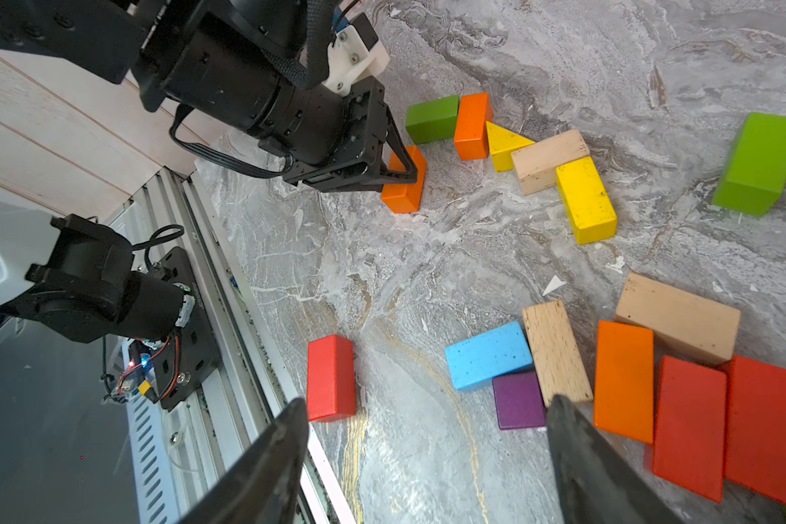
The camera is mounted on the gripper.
Could you tell me the width of the yellow block seen at (591, 213)? 3.2 cm
The yellow block seen at (591, 213) and the orange brick seen at (474, 113): which one is nearer to the camera? the yellow block
distance camera the small green block seen at (748, 192) 22.8 cm
how big is the yellow block seen at (591, 213) lengthwise 6.3 cm
What's your best estimate of how long the blue block seen at (494, 353) is? 5.7 cm
camera to the blue block seen at (494, 353) distance pls 23.4 cm
